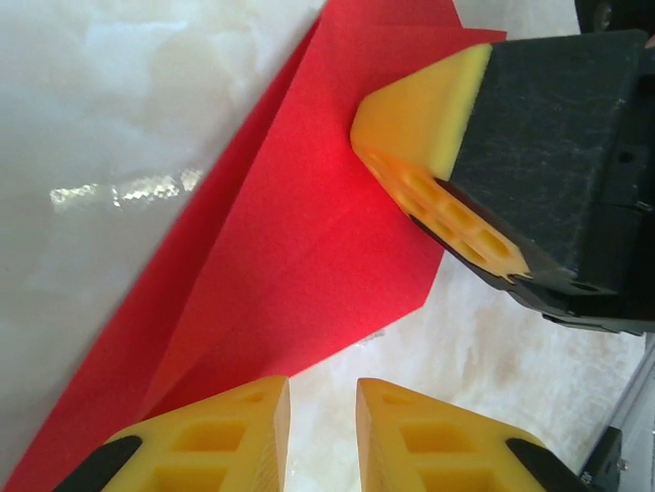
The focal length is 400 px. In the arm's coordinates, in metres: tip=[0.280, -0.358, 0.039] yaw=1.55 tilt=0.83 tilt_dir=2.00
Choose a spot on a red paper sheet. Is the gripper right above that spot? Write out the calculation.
Red paper sheet: pixel (267, 279)
Where the gripper would land: (265, 367)
Gap right in the image ≈ 0.001 m
Gap up in the image ≈ 0.024 m
Image right, in the arm's axes = (cos(yaw), sin(yaw)) = (cos(1.55), sin(1.55)) = (0.021, 1.000)
Image up, in the arm's axes = (-sin(yaw), cos(yaw)) = (-1.000, 0.021)
Move = gap right · image right + gap up · image up = 0.001 · (0.021, 1.000) + 0.024 · (-1.000, 0.021) = (-0.024, 0.002) m
Target = tip + move = (0.280, -0.358) + (-0.024, 0.002) = (0.256, -0.356) m
Distance to move = √((-0.024)² + 0.002²) = 0.024 m
Lined up (within 0.02 m)? 0.024 ≥ 0.02, so no
